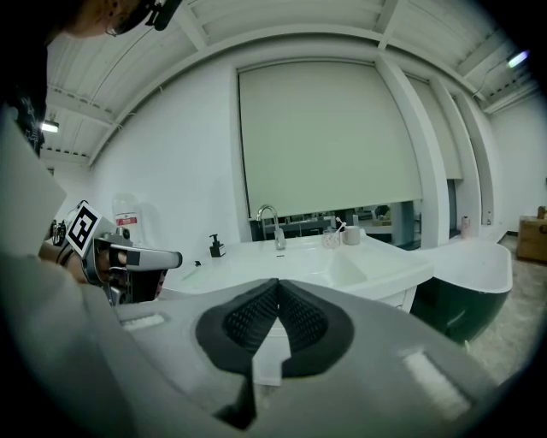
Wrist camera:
Depth comparison of the point at (264, 253) and the point at (355, 134): the farther is the point at (355, 134).
The picture puts the point at (168, 150) at a depth of 904 mm.
As the crow flies, the point at (192, 227) to the point at (303, 109) is 1319 mm.
The range from the camera to the point at (179, 221) is 907 mm.
Measured point to point, the point at (179, 221) and the point at (312, 128) are 1306 mm apart.
